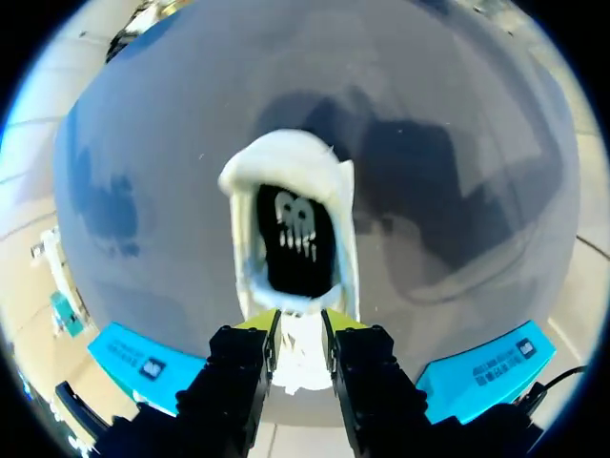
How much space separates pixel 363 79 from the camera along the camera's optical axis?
0.151 metres

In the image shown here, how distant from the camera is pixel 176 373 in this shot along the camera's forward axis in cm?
24.8

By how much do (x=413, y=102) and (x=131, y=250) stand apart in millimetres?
438

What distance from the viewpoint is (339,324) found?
0.093 meters

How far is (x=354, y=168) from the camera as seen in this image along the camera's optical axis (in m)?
0.180

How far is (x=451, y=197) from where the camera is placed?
0.175m

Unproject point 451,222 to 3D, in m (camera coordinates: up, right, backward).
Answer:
(0.012, 0.166, -0.182)

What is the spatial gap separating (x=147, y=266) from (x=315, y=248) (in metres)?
0.272

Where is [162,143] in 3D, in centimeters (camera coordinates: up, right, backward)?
(11.2, -17.6, -18.8)

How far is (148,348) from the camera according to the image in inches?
11.29

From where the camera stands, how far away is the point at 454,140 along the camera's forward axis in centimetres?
15.6

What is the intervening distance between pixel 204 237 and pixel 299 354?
0.166 metres

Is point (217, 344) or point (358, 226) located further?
point (358, 226)

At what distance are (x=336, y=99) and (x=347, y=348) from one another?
0.198 meters

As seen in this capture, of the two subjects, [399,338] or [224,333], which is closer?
[224,333]

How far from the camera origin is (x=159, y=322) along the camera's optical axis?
0.284 metres

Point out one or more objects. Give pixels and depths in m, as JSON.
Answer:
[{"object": "black insole", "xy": [294, 238], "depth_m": 0.162}]
